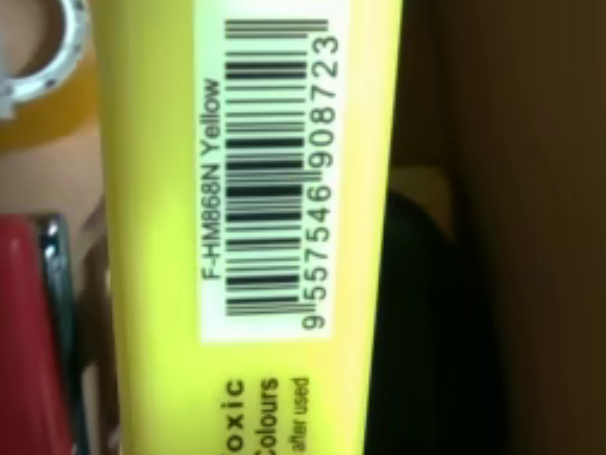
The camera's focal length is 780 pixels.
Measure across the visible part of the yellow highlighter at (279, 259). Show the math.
True size ≈ 2.3 cm
Edges: (113, 259), (377, 259)
Apparent size = 377 - 113 = 264 px
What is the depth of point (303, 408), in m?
0.073
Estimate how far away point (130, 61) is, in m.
0.062
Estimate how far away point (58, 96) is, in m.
0.174
